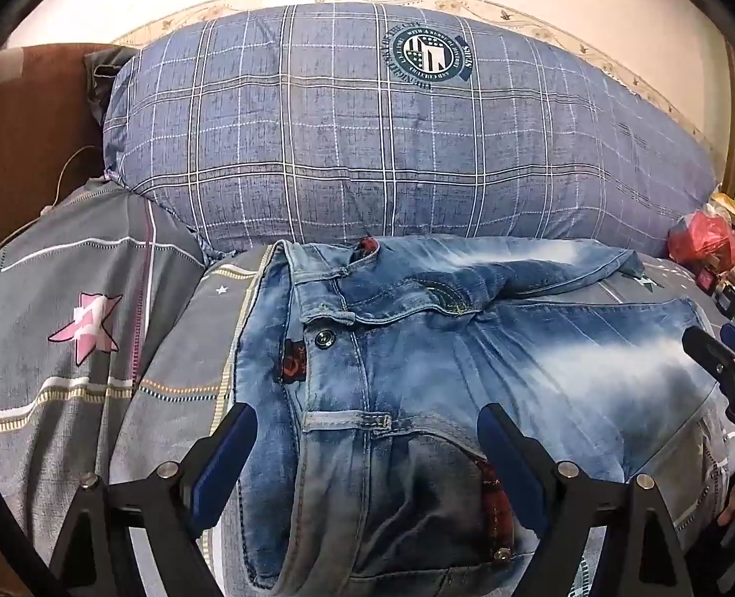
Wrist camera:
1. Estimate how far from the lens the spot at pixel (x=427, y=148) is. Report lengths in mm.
432 mm
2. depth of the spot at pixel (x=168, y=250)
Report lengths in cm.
34.6 cm
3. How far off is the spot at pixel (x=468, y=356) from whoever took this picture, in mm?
231 mm
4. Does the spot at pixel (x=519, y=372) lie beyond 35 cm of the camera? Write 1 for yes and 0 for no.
0
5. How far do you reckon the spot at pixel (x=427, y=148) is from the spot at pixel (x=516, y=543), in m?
0.485 m
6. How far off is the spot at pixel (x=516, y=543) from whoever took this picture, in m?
0.107 m
